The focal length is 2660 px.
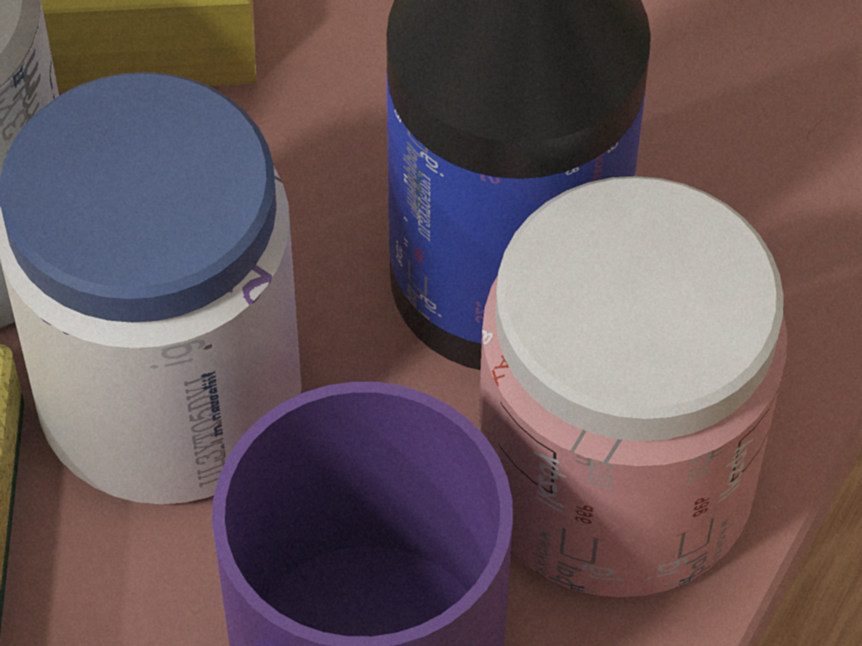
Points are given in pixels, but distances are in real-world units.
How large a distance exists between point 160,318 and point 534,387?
0.305 feet

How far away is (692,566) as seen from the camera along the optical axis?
707mm

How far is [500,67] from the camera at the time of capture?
2.138ft

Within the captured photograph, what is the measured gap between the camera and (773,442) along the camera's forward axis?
0.744m

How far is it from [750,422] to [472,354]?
11.6 centimetres

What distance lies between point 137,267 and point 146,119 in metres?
0.044

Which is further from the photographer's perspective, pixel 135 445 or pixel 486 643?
pixel 135 445

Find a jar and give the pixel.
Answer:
(149, 281)

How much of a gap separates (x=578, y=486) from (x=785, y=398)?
109 mm

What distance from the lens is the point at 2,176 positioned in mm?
660

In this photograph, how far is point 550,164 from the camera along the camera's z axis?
67.0cm

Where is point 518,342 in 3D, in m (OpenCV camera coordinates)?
(0.021, 0.005, 0.646)

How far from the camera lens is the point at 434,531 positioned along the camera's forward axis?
2.307ft

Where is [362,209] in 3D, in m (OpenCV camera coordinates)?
(-0.020, -0.033, 0.785)

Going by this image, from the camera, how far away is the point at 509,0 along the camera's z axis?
64.4 cm

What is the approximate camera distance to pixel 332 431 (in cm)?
66.6

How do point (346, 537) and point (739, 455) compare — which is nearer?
point (739, 455)

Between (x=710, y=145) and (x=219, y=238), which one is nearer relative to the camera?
(x=219, y=238)
